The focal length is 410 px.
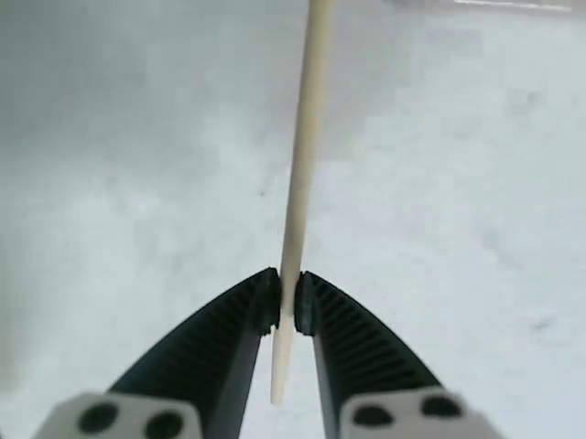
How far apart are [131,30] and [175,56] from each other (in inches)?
0.63

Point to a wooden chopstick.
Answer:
(307, 137)

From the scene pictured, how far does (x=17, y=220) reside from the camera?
161 mm

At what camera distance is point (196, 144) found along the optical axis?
0.158 meters

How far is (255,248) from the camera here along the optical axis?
0.580ft

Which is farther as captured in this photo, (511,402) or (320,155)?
(511,402)

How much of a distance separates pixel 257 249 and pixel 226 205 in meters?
0.024

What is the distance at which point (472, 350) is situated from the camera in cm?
21.0

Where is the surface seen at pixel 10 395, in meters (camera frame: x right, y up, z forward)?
(-0.133, -0.080, 0.186)

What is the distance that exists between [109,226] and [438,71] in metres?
0.142

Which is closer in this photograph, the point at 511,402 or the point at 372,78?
the point at 372,78

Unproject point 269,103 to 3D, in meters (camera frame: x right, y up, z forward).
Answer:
(-0.013, 0.044, 0.155)

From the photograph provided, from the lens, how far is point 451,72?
15.7 cm

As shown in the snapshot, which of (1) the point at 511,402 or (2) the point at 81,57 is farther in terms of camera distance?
(1) the point at 511,402

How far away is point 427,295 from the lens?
0.640 feet

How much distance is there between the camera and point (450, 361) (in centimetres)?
21.1

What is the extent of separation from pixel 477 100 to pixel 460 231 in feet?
0.186

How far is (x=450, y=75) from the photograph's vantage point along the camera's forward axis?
0.516 ft
